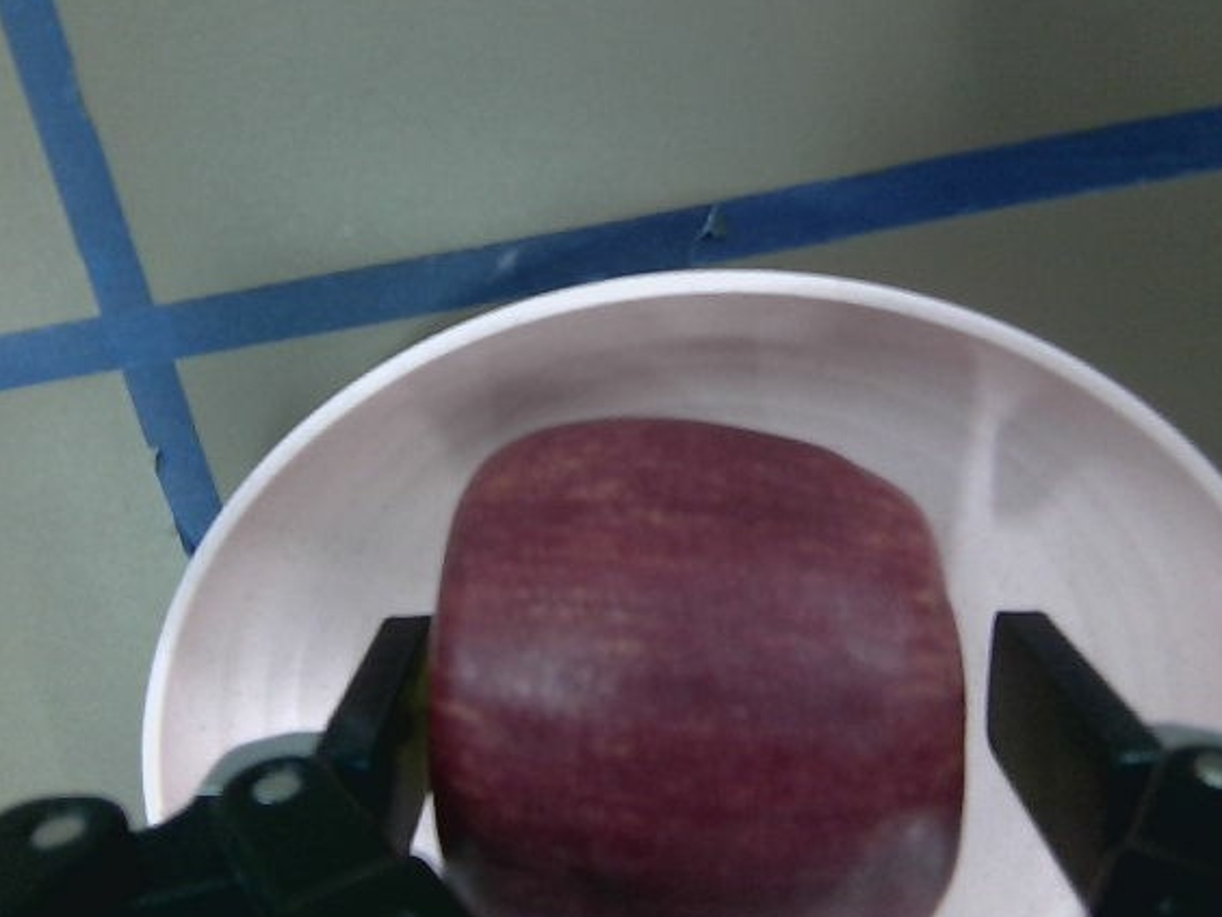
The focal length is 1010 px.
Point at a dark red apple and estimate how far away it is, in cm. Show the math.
Position in the image: (696, 668)
Endpoints: (432, 673), (960, 673)
Size in the image = 960 − 432 = 528 px
True size ≈ 6.5 cm
Depth = focal length × true size ÷ size in the image = 1010 × 6.5 ÷ 528 = 12.4 cm
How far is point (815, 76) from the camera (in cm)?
15.7
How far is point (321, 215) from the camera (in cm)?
16.7
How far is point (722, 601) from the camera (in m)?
0.121
